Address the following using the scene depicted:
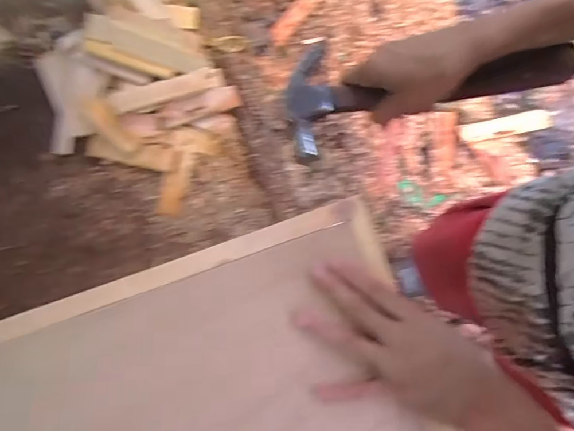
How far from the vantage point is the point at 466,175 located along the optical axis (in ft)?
4.556

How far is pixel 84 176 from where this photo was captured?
1.364 m

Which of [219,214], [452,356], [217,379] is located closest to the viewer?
[452,356]

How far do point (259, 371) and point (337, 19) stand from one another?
1467 millimetres

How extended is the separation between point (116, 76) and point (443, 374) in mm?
1310

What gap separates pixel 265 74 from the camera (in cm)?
158.4

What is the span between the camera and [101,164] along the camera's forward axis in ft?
4.432

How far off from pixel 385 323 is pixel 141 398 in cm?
24.2

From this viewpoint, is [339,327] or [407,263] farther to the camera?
[407,263]

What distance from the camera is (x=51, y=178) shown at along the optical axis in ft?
4.511

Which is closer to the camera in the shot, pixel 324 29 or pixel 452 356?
pixel 452 356

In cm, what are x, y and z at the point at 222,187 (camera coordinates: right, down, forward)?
(-20.4, -8.7, 131.6)

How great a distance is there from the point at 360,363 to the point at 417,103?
253 mm

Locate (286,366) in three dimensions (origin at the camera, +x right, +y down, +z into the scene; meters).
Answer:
(0.000, 0.140, 0.389)

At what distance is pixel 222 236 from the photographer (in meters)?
1.287

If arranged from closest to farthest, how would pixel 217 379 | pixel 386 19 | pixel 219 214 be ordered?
pixel 217 379
pixel 219 214
pixel 386 19

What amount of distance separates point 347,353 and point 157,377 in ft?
0.599

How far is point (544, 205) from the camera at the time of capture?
450 millimetres

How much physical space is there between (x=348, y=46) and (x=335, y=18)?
13.7cm

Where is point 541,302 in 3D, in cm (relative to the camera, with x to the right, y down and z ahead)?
(26.9, 9.2, 43.9)

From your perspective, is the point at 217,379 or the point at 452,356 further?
the point at 217,379

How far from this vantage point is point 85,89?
4.336 ft

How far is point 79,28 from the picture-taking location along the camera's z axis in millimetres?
1344
